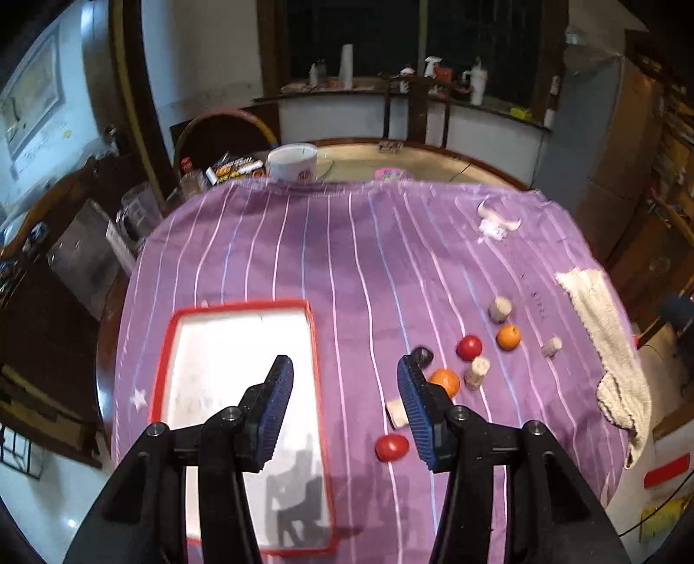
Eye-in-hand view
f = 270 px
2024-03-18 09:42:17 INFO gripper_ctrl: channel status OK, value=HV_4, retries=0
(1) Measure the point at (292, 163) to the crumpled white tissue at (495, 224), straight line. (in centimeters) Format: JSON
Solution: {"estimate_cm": 42.3}
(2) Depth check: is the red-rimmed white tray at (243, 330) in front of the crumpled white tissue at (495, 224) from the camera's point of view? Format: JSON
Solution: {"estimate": true}
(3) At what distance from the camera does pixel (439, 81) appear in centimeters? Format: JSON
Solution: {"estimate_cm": 106.7}
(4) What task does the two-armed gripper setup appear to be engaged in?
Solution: Picking up small food-like items
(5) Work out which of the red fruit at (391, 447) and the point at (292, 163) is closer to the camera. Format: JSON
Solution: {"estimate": "red fruit"}
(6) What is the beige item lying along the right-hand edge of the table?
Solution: A piece of cloth
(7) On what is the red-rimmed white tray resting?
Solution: The tray is resting on a purple striped tablecloth.
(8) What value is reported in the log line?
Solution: HV_4
